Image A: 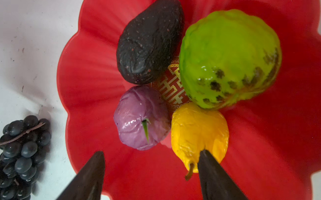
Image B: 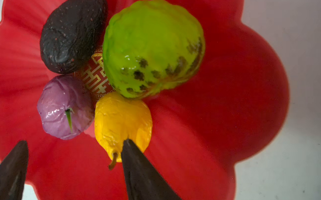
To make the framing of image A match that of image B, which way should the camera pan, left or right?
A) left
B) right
B)
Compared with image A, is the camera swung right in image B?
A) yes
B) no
A)
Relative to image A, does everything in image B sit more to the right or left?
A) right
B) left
B)
